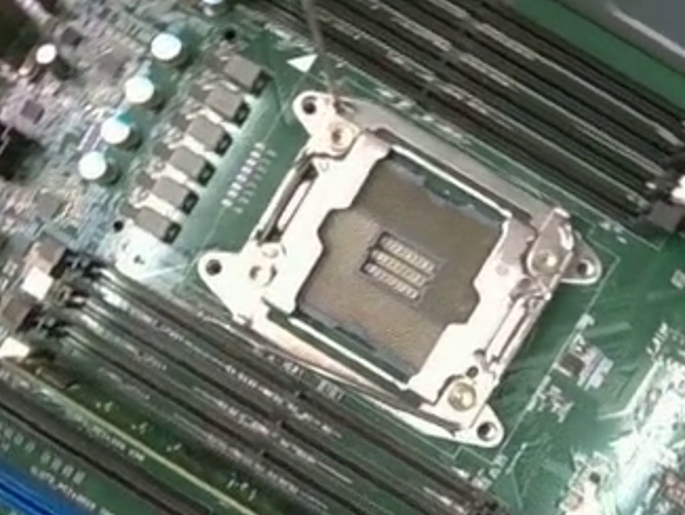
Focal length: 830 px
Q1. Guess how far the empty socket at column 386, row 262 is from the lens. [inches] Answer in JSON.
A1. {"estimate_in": 9.8}

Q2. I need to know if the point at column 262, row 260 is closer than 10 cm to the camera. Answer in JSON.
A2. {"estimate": false}

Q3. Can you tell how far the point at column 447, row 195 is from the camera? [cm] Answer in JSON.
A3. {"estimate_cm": 25.0}

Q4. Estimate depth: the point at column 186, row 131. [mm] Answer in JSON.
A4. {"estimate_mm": 253}

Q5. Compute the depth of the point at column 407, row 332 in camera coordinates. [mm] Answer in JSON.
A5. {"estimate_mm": 245}

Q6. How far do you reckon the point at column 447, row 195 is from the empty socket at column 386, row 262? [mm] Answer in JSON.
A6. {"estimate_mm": 27}

